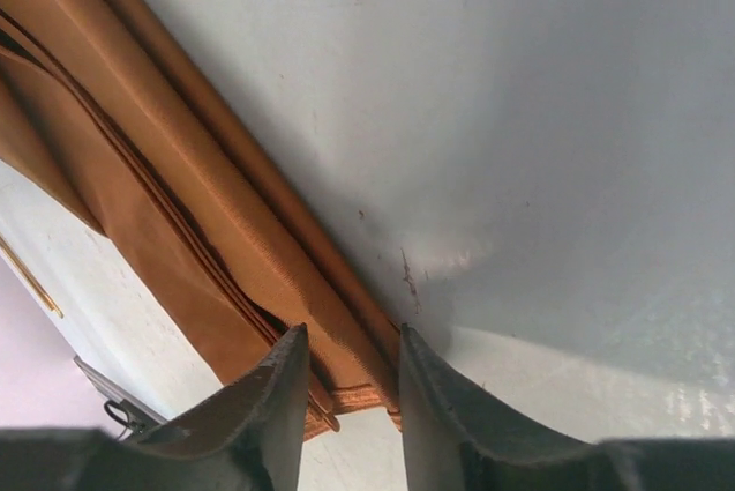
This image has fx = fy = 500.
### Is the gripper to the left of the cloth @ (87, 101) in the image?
nope

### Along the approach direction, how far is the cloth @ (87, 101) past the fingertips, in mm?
Moving straight along its axis, the tool tip reaches the level of the cloth @ (87, 101) after 97 mm.

